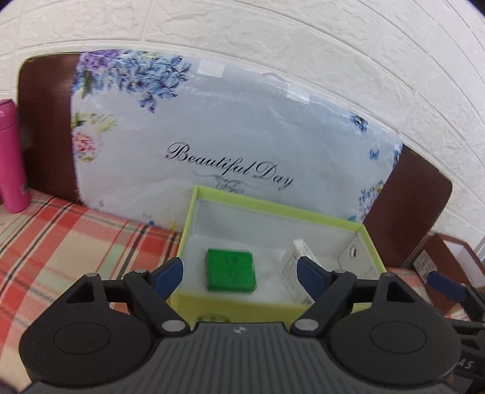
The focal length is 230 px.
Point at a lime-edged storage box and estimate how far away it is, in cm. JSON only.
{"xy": [221, 219], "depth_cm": 32.5}
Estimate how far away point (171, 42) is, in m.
0.22
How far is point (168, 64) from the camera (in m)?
0.22
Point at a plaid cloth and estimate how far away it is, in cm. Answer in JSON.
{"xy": [58, 241], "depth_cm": 24.9}
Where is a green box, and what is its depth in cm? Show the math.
Location: (229, 268)
Edges: (207, 270), (253, 271)
Size in pixels = sqrt((253 - 207)^2 + (271 - 270)^2) = 46 px
Actual size: about 6.2 cm
Depth = focal length * actual size / size in pixels = 230 * 6.2 / 46 = 31.0 cm
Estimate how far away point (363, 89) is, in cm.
24.7
